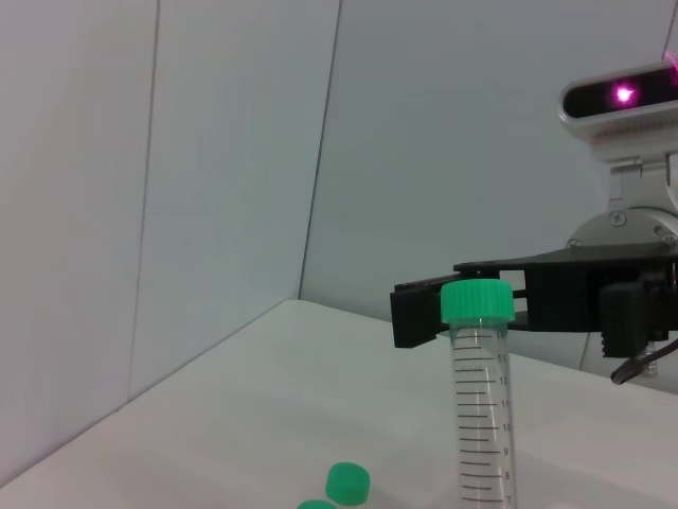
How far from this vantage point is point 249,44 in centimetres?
59.1

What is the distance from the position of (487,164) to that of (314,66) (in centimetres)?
23.5

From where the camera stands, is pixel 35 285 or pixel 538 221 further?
pixel 538 221

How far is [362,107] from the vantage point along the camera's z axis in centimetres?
80.9

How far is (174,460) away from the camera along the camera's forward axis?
48.1cm

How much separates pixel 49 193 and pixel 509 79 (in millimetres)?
536

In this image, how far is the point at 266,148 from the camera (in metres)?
0.679

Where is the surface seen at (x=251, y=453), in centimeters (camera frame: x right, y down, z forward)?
(-6.2, 15.3, 50.5)

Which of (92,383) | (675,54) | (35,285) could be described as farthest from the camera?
(675,54)

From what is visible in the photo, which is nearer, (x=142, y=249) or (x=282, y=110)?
(x=142, y=249)

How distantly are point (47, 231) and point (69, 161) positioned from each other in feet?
0.151

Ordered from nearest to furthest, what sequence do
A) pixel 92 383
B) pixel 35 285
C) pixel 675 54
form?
pixel 35 285
pixel 92 383
pixel 675 54

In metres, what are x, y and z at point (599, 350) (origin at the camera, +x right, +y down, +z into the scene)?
(0.329, 0.115, 0.803)

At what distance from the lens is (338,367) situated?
27.09 inches

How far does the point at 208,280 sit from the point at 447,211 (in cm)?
32.5

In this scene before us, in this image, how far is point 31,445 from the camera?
445 millimetres

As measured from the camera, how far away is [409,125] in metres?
0.794

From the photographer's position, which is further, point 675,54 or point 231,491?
point 675,54

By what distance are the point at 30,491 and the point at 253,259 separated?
1.139 ft

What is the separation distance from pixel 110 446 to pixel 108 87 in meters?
0.259

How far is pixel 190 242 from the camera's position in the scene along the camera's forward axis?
0.577 meters

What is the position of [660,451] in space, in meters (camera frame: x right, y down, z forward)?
(0.316, 0.187, 0.626)

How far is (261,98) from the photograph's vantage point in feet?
2.100
